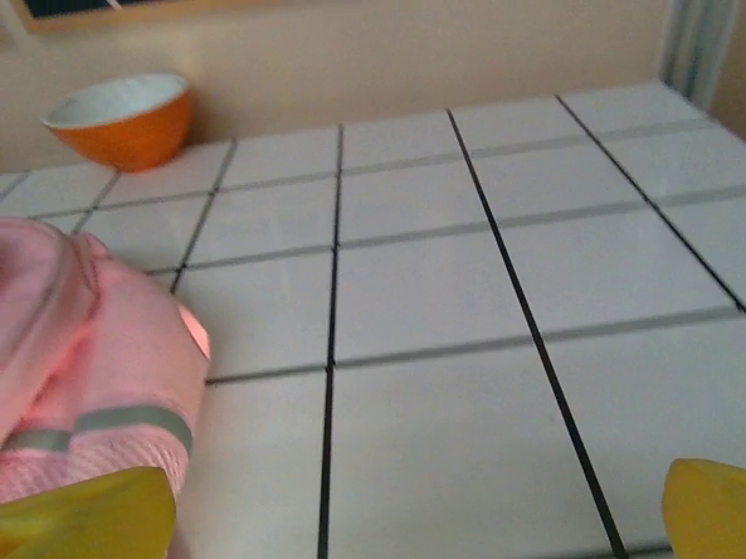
How much should the end effector move right or left, up or down, and forward or back to get to the orange bowl at 127,125?
a) left: 21.7 centimeters, up: 2.8 centimeters, forward: 33.7 centimeters
b) left: 21.7 centimeters, down: 2.8 centimeters, forward: 33.7 centimeters
c) right: 21.7 centimeters, up: 2.8 centimeters, forward: 33.7 centimeters
d) right: 21.7 centimeters, down: 2.8 centimeters, forward: 33.7 centimeters
=> a) left: 21.7 centimeters, up: 2.8 centimeters, forward: 33.7 centimeters
